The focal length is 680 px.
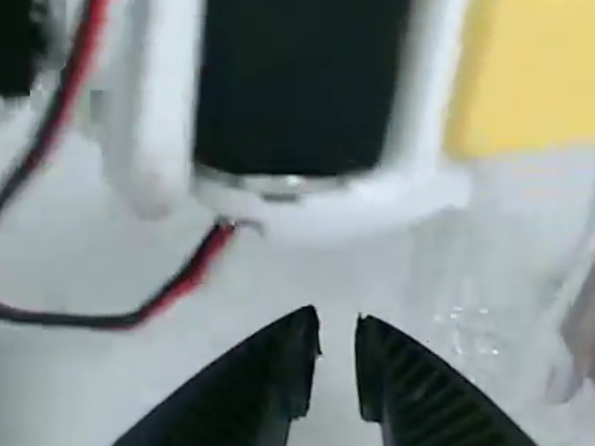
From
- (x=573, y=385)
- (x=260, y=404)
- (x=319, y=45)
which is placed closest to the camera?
(x=319, y=45)

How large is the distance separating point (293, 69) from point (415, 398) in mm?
56

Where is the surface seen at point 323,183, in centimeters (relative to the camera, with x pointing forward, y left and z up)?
(8.9, -0.3, 0.5)

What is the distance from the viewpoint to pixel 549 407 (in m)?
0.23

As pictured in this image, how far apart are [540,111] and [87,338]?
0.742 feet

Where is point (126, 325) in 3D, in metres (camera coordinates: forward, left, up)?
(0.280, 0.068, -0.041)

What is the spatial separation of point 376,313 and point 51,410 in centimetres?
12.5

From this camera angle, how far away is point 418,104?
87 millimetres

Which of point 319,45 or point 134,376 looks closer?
point 319,45

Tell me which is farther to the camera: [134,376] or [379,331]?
[134,376]

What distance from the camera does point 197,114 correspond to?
85 mm

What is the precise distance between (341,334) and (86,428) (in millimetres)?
97

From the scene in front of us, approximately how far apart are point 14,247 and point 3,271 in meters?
0.02

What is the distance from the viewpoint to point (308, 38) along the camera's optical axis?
0.270ft

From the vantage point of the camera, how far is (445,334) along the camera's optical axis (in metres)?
0.26

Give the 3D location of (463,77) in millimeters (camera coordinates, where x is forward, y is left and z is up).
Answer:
(85, -21, 19)

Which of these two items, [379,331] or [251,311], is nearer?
[379,331]

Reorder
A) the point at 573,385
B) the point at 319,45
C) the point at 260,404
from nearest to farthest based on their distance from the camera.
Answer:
the point at 319,45 → the point at 260,404 → the point at 573,385

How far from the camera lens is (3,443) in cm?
24.1

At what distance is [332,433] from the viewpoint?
0.754 feet

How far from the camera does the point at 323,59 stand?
8.4 centimetres

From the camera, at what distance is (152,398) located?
250 mm
